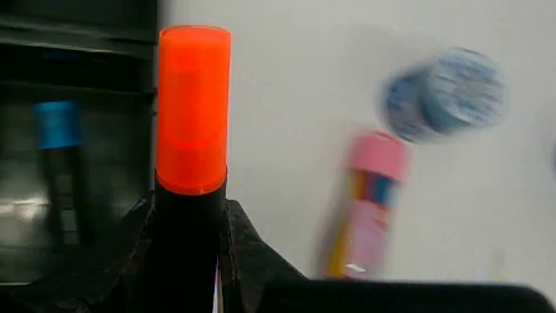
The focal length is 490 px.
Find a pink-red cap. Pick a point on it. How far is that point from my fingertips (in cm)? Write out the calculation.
Where the fingertips would meet: pixel (192, 206), depth ≈ 14.9 cm
Pink-red cap: pixel (380, 153), depth ≈ 39.3 cm
Forward = object depth − fingertip depth = 39.3 − 14.9 = 24.4 cm
Right of the fingertips ≈ 14.1 cm
Down from the fingertips ≈ -1.5 cm
Straight-line distance = √(forward² + right² + down²) = √(24.4² + 14.1² + (-1.5)²) = 28.2 cm
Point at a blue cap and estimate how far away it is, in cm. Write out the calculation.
Pixel: (57, 116)
Edge pixels: (55, 102), (61, 146)
Apparent size = √((61 − 55)² + (146 − 102)²) = 44 px
Physical size ≈ 3.1 cm
Depth = focal length × physical size ÷ apparent size = 490 × 3.1 ÷ 44 = 34.5 cm
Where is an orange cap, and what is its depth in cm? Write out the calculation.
Pixel: (193, 52)
Edge pixels: (189, 194), (195, 27)
Apparent size = √((195 − 189)² + (194 − 27)²) = 167 px
Physical size ≈ 3.6 cm
Depth = focal length × physical size ÷ apparent size = 490 × 3.6 ÷ 167 = 10.6 cm
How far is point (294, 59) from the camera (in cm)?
42.6
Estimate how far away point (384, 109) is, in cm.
43.7
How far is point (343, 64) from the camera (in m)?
0.440
